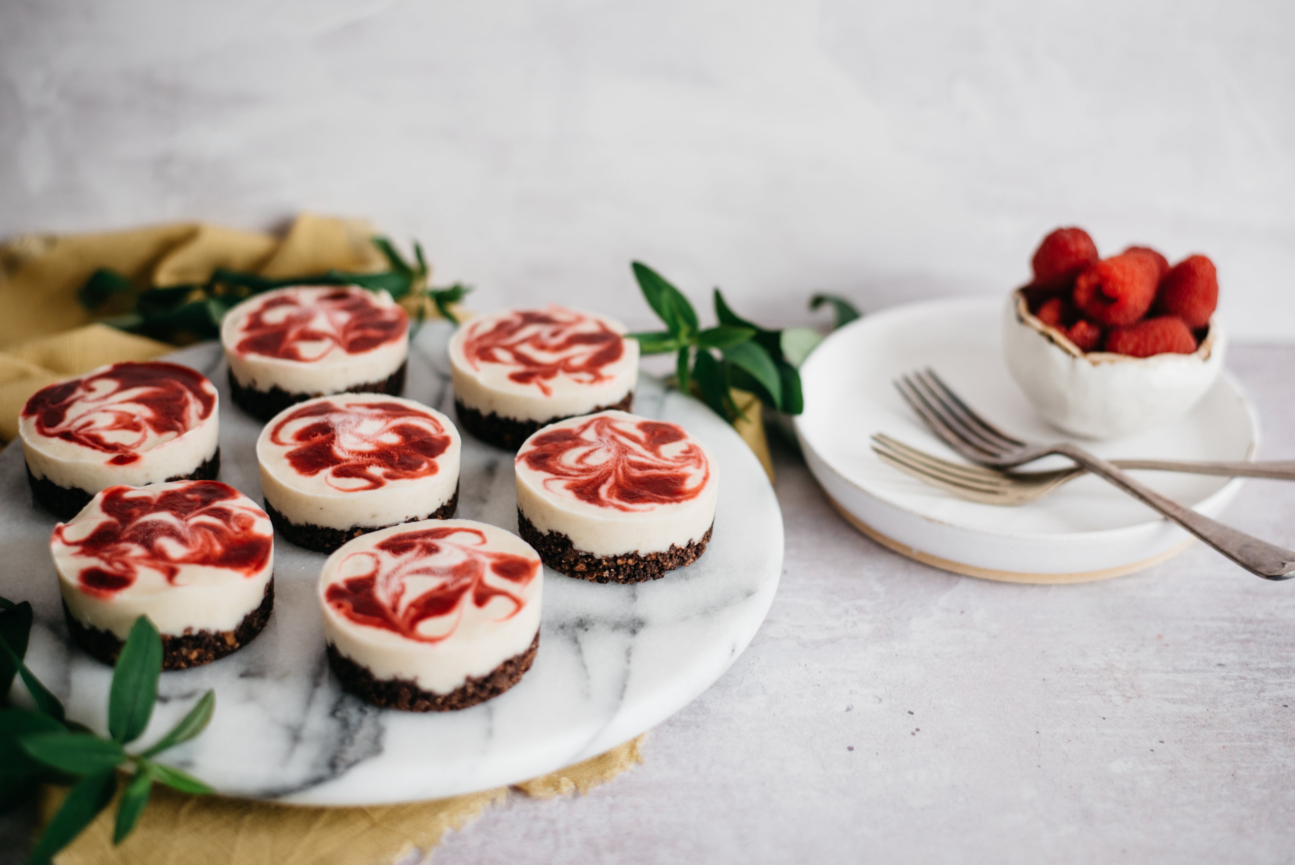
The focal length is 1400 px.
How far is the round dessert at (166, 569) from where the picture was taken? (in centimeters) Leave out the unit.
42.1

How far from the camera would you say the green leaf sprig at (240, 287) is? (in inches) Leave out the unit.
24.1

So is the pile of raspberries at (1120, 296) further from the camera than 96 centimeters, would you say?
no

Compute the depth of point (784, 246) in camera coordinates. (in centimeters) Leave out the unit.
64.7

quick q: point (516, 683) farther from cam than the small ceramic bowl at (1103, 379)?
no

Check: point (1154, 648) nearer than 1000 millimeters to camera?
yes

